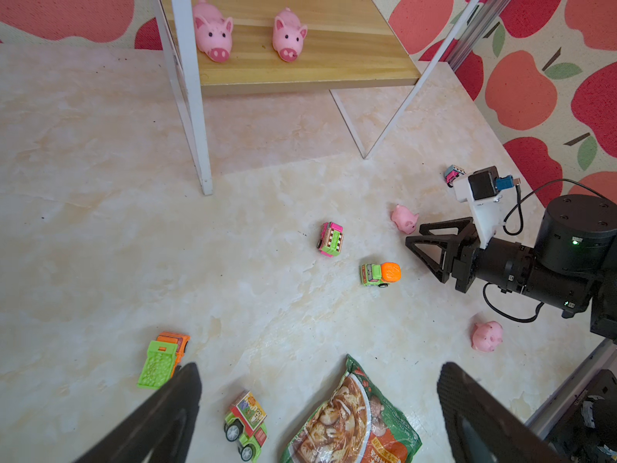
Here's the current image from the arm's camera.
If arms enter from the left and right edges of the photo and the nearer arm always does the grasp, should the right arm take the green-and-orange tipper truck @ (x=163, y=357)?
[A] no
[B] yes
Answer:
[A]
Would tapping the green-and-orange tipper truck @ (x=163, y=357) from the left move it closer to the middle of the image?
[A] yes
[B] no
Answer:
[A]
